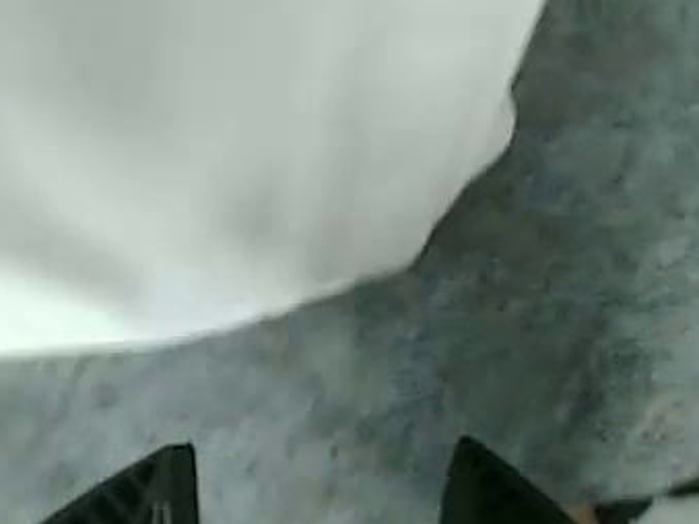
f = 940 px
Need the closer of pixel 427,145 and pixel 23,471 to the camera.
Pixel 427,145.
How much distance separates the camera from pixel 252,432? A rough figure will do.
17 centimetres.
What distance is pixel 662,42 from the camera at? A rough figure will do.
14 centimetres.
From where this photo was taken, how far away is pixel 69,161? A rough figure will do.
12 centimetres.
What depth would a depth sensor at the camera report for the white shirt at pixel 48,83? A rough figure will do.
12 centimetres.
